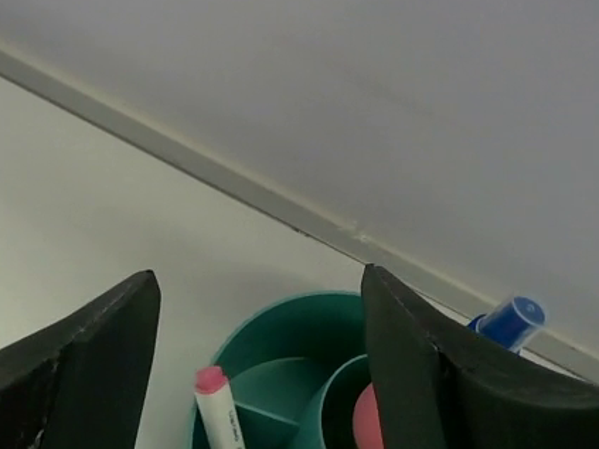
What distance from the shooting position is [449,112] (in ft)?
1.14

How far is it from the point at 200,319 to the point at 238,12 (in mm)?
195

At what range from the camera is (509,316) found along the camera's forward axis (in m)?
0.22

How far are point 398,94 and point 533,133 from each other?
84 mm

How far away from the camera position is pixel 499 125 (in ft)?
1.12

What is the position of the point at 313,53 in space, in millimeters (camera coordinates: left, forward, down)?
(-9, 352, -109)

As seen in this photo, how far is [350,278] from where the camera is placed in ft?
1.33

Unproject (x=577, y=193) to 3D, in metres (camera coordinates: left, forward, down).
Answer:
(-0.175, 0.357, -0.020)

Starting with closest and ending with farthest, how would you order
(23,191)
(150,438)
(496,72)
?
(150,438) → (496,72) → (23,191)

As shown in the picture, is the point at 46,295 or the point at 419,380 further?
the point at 46,295

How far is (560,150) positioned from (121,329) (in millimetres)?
306

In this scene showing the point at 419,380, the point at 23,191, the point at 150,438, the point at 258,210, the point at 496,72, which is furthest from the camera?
the point at 258,210

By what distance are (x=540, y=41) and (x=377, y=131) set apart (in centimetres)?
11.4

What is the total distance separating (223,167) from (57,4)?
171 mm

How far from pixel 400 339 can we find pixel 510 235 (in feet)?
1.04

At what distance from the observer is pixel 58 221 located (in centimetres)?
36.3

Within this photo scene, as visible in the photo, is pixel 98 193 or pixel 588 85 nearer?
pixel 588 85

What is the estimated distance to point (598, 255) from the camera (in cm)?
38.3

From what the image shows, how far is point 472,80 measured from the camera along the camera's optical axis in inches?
12.98

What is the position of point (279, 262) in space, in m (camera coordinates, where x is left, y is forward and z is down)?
(0.014, 0.394, 0.026)

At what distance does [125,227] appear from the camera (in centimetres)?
37.6

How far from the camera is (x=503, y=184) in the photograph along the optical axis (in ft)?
1.22
